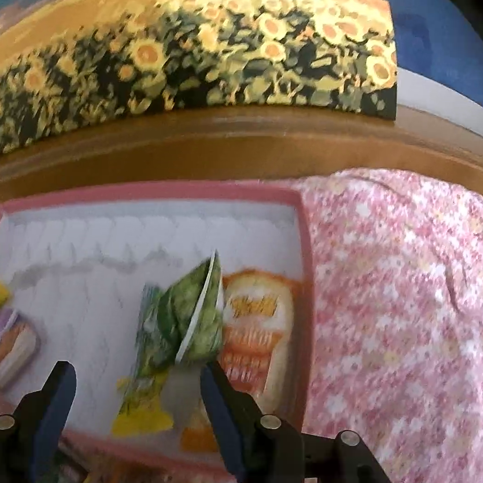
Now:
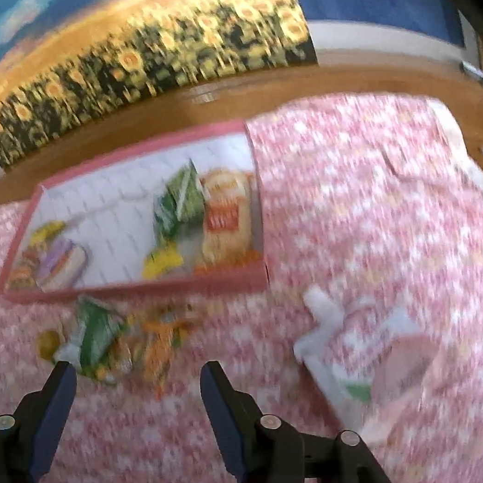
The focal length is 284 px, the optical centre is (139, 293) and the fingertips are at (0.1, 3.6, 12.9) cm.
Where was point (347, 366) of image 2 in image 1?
out of view
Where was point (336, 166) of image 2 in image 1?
[397, 283]
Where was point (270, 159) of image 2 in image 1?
[317, 250]
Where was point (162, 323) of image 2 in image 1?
out of view
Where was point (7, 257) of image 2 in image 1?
out of view
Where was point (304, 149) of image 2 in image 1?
[360, 243]
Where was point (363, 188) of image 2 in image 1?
[422, 327]
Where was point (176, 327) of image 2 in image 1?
out of view
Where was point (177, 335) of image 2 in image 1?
out of view
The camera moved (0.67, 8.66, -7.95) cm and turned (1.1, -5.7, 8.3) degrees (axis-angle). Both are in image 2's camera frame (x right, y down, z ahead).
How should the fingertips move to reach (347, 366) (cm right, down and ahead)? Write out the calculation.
In image 1: out of view, so can't triangulate
Depth ≈ 11.1 cm
Right of the camera ≈ 10.4 cm
Down from the camera ≈ 3.7 cm
Offset = (right, down, depth) - fingertips = (10.4, 3.7, 11.1) - (0.1, 3.6, 12.9) = (10.3, 0.1, -1.8) cm
Between the fingers? no
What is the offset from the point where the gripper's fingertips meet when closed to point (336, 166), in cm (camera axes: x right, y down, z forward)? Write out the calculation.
In image 1: (397, 283)
Lens distortion: too large to triangulate
Depth ≈ 19.7 cm
Right of the camera ≈ 18.2 cm
Down from the camera ≈ -11.7 cm
Offset = (right, down, depth) - fingertips = (18.2, -11.7, 19.7) - (0.1, 3.6, 12.9) = (18.1, -15.3, 6.8) cm
Between the fingers? no
